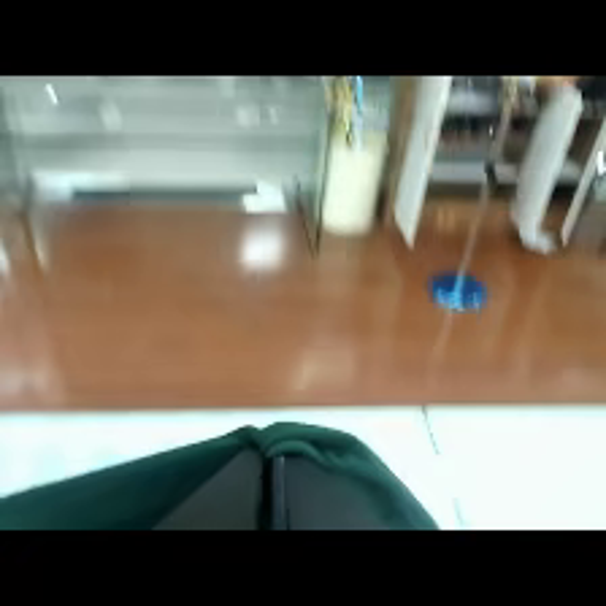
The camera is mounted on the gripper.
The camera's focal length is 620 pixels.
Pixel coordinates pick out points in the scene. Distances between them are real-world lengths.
So how far is point [128, 188] from point [204, 239]? Roughly is fine.
Roughly 19 centimeters.
Which one is more in the foreground, point [109, 361] or point [204, 239]?
Closer: point [109, 361]
What's the camera's distance to point [380, 304]? Roughly is fine.
About 115 centimeters.
What distance is point [512, 420] from the camera at? Roughly is fine.
Estimated at 96 centimeters.
What's the 3D distance point [109, 361] to point [512, 420]? Roughly is fine.
Straight line: 64 centimeters.
Report the point-to-point distance between point [380, 304] and point [377, 347]. Roughly is fine.
Around 12 centimeters, point to point.
Tell me which of point [417, 404] and point [128, 188] is more distant from the lens.
It would be point [128, 188].
